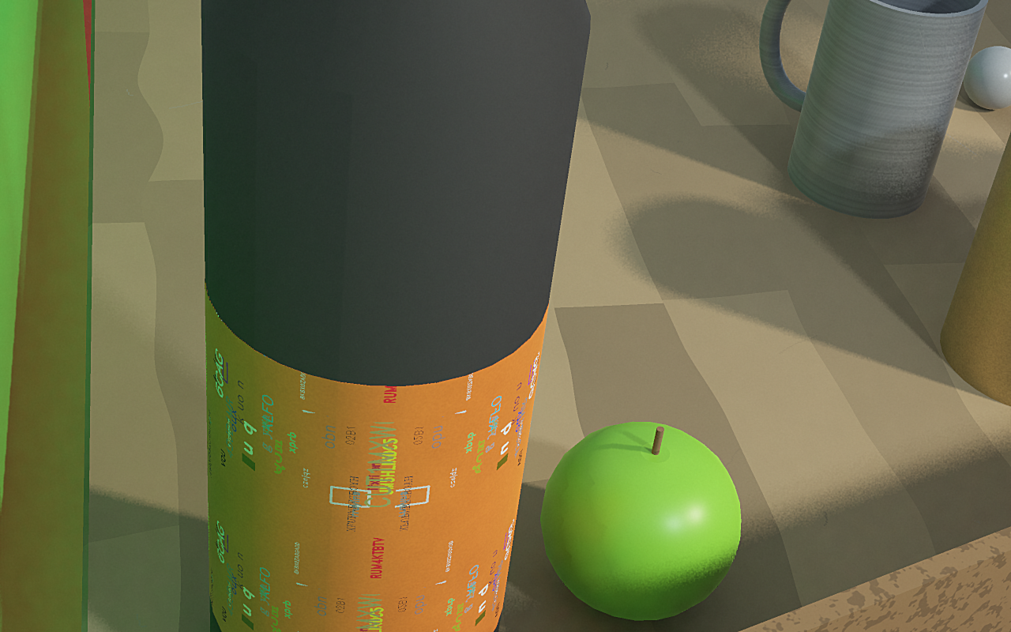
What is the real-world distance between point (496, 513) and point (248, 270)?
0.10 metres

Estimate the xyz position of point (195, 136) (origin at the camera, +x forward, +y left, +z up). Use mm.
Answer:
(735, 144, 83)

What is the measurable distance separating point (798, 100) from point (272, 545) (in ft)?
1.44

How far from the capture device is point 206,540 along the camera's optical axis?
1.760 ft

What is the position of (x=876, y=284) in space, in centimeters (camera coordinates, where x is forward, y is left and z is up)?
(69.8, -16.3, 1.4)

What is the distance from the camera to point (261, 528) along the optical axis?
0.41 m

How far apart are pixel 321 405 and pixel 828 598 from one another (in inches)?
5.13

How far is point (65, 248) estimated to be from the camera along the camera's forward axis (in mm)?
1041

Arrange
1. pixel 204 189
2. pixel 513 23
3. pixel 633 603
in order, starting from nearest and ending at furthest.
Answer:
pixel 513 23 < pixel 204 189 < pixel 633 603

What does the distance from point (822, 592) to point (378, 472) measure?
0.721 ft

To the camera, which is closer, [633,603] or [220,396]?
[220,396]

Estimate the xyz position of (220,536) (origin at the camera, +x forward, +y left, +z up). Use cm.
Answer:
(43.2, 7.8, -6.0)

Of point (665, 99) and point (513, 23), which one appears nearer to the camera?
point (513, 23)

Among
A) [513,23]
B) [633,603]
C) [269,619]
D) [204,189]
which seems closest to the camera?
[513,23]

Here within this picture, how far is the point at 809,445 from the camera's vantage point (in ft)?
1.99

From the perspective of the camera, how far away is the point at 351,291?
35.5 centimetres

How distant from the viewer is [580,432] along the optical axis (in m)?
0.60

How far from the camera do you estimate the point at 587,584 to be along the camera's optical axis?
502 millimetres

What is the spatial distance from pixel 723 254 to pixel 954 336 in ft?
0.35

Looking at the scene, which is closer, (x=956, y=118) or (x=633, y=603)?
(x=633, y=603)

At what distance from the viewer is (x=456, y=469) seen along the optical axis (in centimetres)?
39.7

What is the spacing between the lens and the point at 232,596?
439mm

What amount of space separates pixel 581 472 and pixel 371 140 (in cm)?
20.2
